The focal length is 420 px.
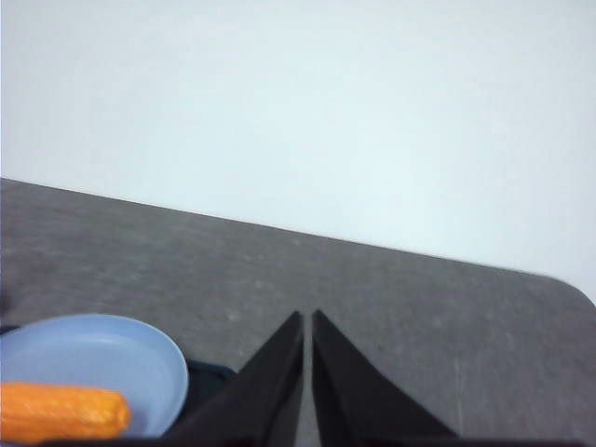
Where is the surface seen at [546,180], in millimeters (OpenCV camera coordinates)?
(388, -68, 680)

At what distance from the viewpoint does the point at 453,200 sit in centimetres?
71.1

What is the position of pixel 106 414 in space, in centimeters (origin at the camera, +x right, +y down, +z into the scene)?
(-15.0, 14.6, 31.9)

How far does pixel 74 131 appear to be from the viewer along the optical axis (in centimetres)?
72.8

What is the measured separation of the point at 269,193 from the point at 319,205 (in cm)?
9.1

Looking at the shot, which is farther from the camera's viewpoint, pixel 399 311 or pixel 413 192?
pixel 413 192

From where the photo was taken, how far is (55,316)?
0.479 metres

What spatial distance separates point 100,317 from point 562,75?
69.0 cm

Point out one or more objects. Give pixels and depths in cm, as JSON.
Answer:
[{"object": "plate", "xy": [102, 358], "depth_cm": 42.2}]

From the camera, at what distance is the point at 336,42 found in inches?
24.76

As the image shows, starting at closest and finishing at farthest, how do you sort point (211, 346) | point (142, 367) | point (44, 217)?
point (142, 367)
point (211, 346)
point (44, 217)

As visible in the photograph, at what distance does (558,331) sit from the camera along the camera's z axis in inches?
23.88

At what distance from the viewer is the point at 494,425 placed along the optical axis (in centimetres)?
43.2

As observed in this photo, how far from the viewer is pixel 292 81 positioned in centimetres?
65.8

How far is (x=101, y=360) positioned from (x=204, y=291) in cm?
16.3

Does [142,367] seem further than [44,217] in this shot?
No

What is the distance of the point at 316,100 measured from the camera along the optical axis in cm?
66.6
